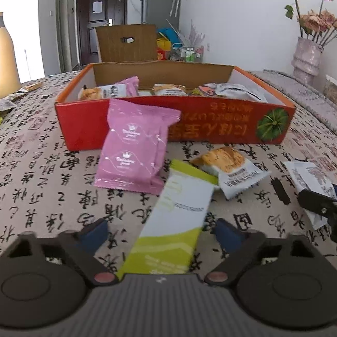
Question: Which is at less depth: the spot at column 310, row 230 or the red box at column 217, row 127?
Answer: the spot at column 310, row 230

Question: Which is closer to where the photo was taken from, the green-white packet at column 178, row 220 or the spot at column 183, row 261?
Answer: the spot at column 183, row 261

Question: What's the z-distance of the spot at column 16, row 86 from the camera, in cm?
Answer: approximately 44.2 cm

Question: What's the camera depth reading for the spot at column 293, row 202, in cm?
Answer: approximately 18.8 cm

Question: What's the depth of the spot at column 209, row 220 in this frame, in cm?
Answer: approximately 16.8 cm

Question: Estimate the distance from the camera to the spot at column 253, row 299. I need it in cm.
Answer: approximately 4.5 cm

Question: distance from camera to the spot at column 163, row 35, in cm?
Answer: approximately 223.7 cm

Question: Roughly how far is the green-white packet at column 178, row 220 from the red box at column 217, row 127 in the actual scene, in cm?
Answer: approximately 14.3 cm

